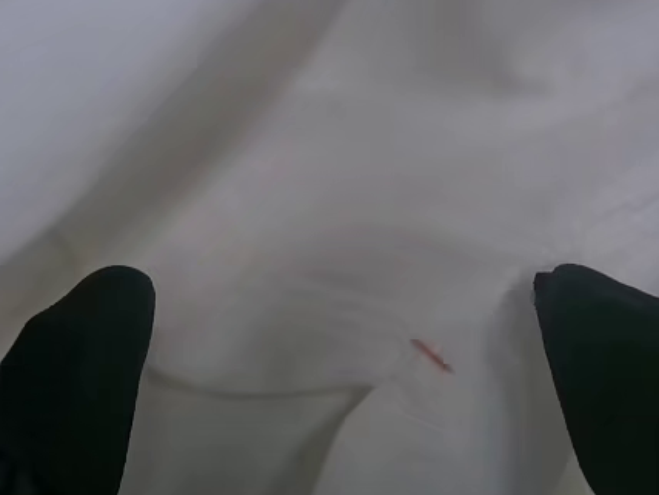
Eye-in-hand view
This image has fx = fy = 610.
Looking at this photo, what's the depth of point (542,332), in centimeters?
9.3 centimeters
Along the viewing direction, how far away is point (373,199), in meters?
0.113 meters
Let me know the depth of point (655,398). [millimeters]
71 millimeters
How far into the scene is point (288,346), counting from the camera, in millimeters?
107 millimeters
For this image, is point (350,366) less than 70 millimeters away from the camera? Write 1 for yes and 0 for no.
0
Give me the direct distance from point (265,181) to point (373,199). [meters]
0.021 meters
